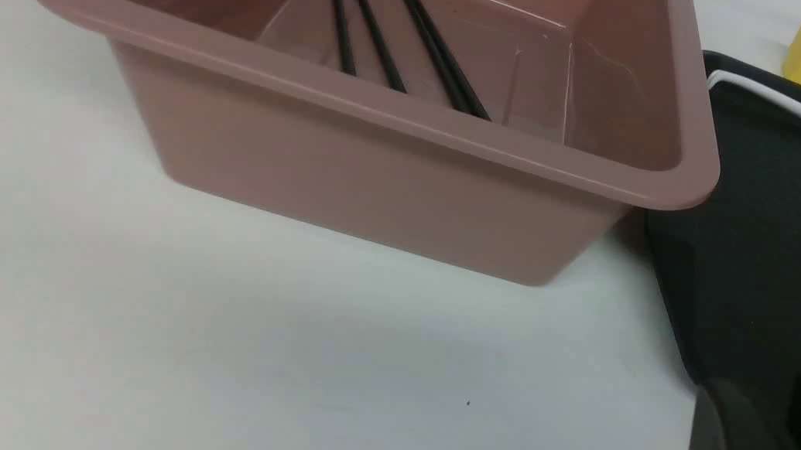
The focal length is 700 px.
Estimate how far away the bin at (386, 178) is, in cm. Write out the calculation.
True span ~ 20.6 cm
Edge pixels: (145, 127), (713, 127)
Span in the image = 713 - 145 = 568 px
Distance from the camera = focal length * true span / span in the image = 700 * 20.6 / 568 = 25.4 cm
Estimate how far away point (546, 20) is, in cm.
47.3
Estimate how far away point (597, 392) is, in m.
0.274
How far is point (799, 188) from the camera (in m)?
0.421
